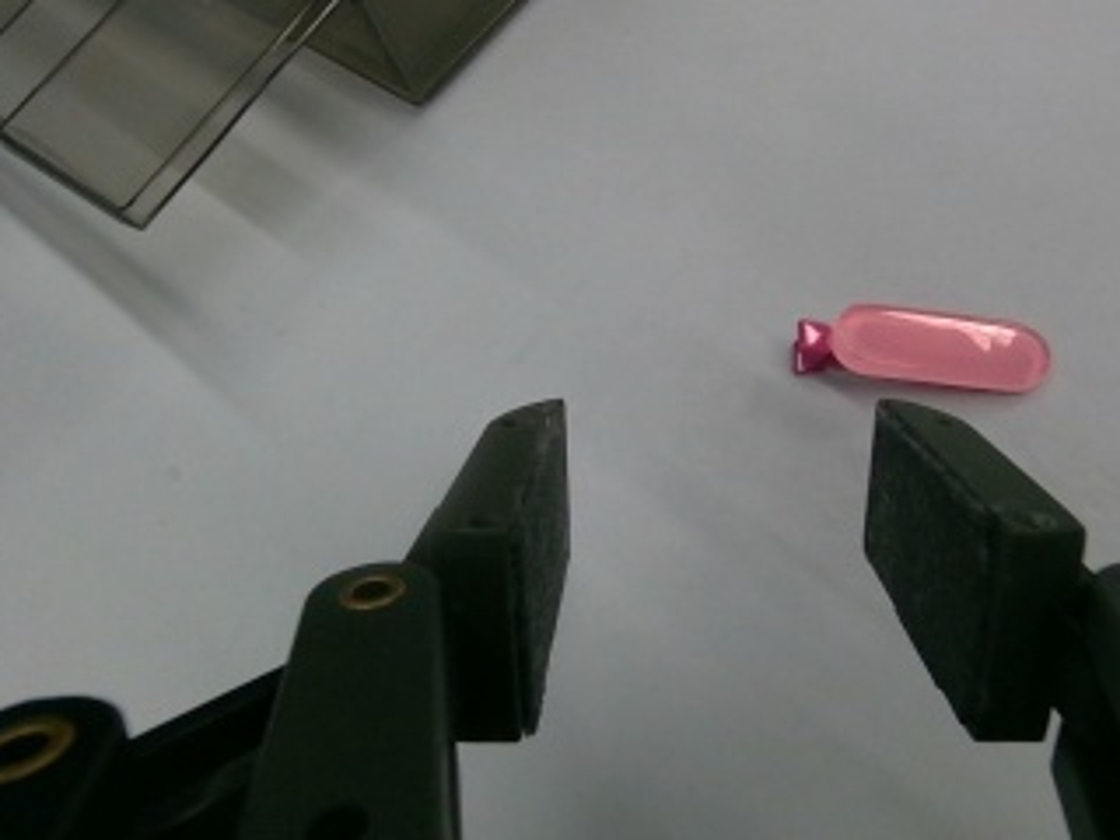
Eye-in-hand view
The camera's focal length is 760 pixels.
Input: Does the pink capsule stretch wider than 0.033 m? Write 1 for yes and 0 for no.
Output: 0
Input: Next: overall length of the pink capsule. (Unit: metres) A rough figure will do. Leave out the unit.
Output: 0.05
